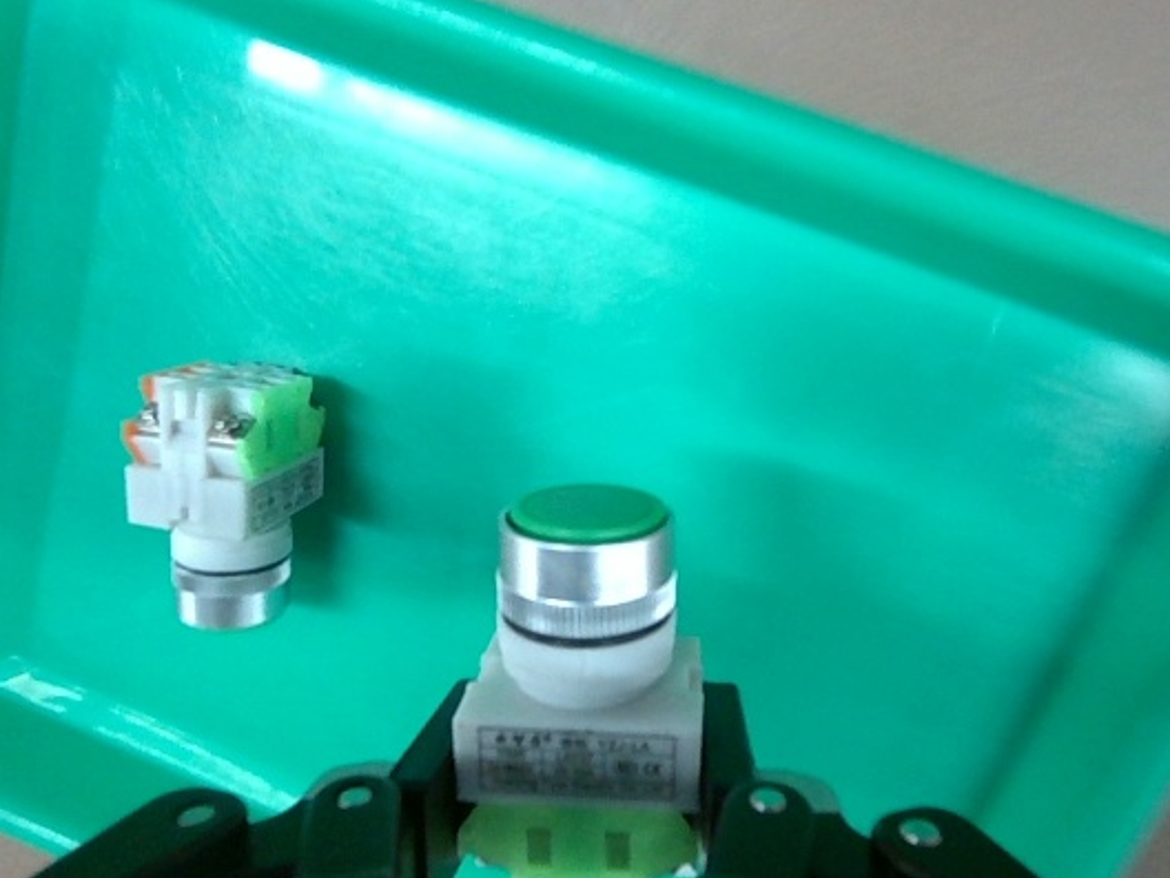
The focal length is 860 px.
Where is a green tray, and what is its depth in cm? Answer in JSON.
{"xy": [989, 448], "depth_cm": 20.0}
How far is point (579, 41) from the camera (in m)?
0.171
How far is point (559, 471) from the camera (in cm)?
21.9
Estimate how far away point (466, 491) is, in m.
0.224
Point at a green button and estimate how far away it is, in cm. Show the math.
Pixel: (586, 515)
Endpoints: (508, 515), (668, 515)
Size in pixels = 668 - 508 = 160 px
Physical size ~ 2.5 cm
Distance = focal length * physical size / size in pixels = 860 * 2.5 / 160 = 13.4 cm
